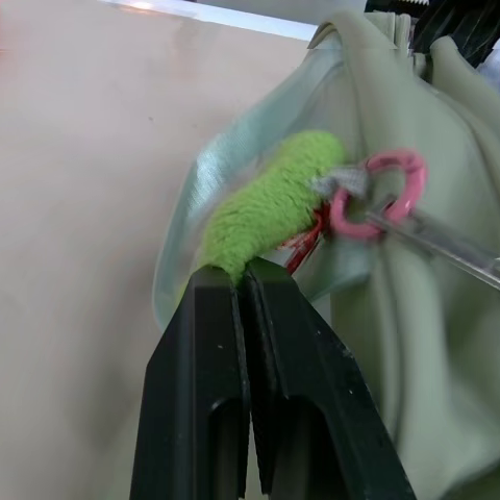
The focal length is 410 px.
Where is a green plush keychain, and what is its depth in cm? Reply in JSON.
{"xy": [265, 208], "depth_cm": 9.4}
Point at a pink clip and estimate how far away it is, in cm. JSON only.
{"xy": [380, 193], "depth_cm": 9.1}
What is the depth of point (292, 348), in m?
0.063
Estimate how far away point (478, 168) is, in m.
0.107
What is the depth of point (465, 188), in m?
0.103
